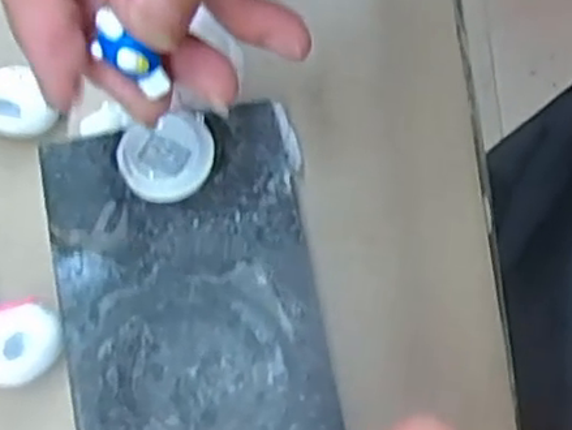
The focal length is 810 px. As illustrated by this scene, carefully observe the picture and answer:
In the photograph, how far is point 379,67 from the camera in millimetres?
289

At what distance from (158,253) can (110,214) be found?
0.019 metres

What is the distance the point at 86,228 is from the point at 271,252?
0.184 feet

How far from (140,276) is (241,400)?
48 millimetres

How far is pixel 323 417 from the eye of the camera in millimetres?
227

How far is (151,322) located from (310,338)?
47 millimetres

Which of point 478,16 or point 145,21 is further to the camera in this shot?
point 478,16

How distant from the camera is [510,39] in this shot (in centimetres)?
104.5

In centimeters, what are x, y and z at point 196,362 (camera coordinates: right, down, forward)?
(-2.6, 4.3, 23.4)

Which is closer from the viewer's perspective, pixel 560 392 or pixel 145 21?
pixel 145 21

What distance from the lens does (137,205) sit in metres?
0.250

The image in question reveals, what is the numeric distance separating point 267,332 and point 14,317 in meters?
0.074

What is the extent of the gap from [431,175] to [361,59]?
0.050m

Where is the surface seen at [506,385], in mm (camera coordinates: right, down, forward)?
(70, 54, 248)

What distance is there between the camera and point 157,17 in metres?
0.190

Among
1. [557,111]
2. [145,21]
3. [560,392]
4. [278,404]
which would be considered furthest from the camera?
[557,111]

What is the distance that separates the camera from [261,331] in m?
0.235

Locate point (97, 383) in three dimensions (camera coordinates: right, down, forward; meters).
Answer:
(-0.053, 0.048, 0.234)

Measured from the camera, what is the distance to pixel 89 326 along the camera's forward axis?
0.789 feet

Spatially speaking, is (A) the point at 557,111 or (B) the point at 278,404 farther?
(A) the point at 557,111

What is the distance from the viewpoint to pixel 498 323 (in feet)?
0.844

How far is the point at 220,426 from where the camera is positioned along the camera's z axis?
0.228 m

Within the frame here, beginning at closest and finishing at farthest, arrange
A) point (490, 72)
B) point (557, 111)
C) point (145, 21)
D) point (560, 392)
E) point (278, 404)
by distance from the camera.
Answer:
point (145, 21) → point (278, 404) → point (560, 392) → point (557, 111) → point (490, 72)
